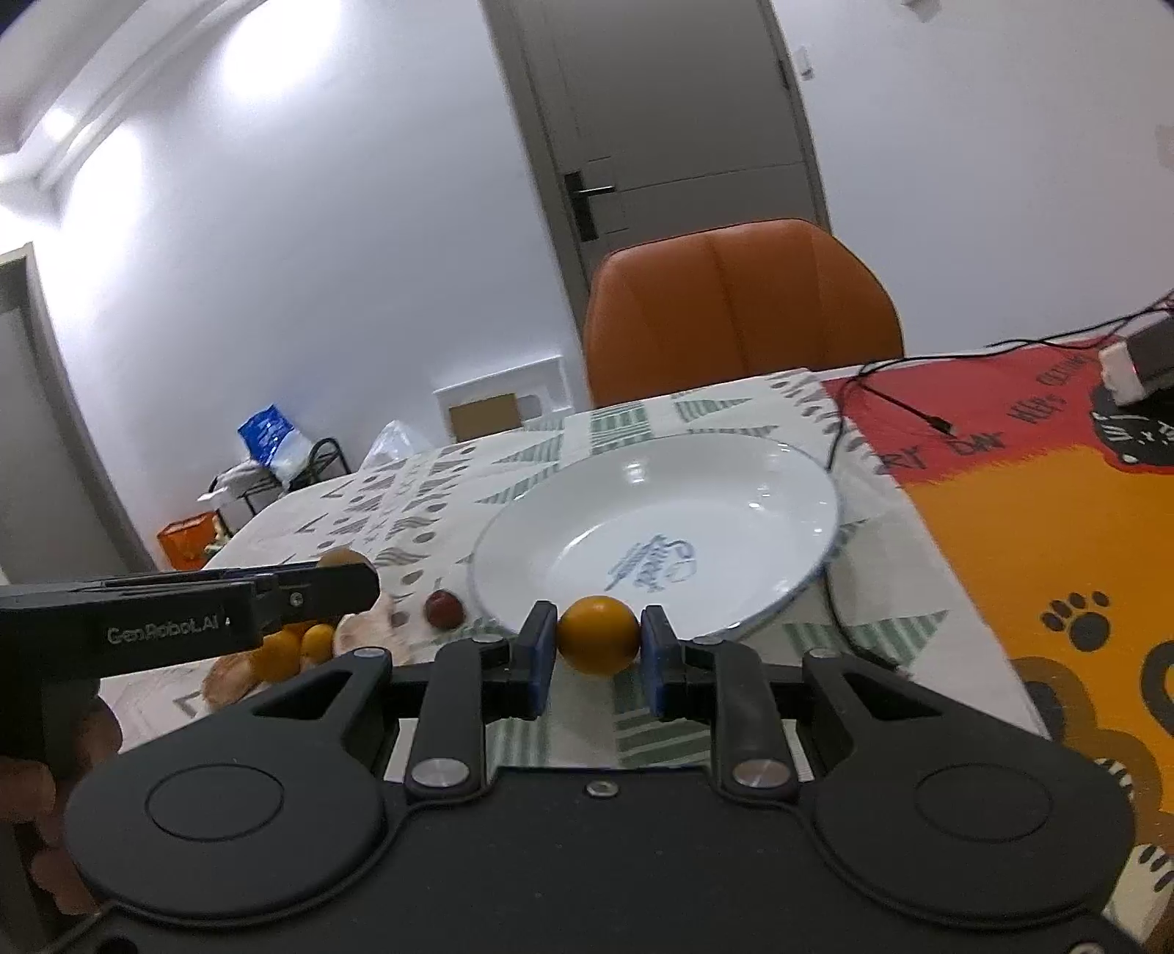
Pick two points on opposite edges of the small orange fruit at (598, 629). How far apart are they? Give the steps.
Physical span ≈ 2.0 cm
Endpoints: (598, 596), (598, 675)
Span in pixels = 675 - 596 = 79 px
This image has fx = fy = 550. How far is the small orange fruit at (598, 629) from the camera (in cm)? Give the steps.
Depth = focal length · physical span / span in pixels = 550 · 2.0 / 79 = 13.9 cm
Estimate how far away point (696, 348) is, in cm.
77.8
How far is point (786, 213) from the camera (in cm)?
151.7
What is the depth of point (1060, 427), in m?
0.326
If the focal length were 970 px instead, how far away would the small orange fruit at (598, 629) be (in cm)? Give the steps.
Depth = focal length · physical span / span in pixels = 970 · 2.0 / 79 = 24.6 cm
